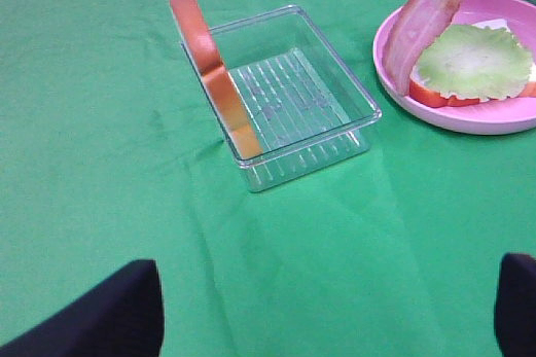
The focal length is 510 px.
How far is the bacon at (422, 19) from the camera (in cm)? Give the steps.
True span ≈ 4.2 cm
Edge pixels: (403, 7), (441, 31)
Span in pixels = √((441 - 403)² + (31 - 7)²) = 45 px
Distance from the camera = focal length · true span / span in pixels = 510 · 4.2 / 45 = 47.6 cm
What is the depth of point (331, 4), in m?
0.633
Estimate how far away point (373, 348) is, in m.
0.355
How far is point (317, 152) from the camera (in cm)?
46.1
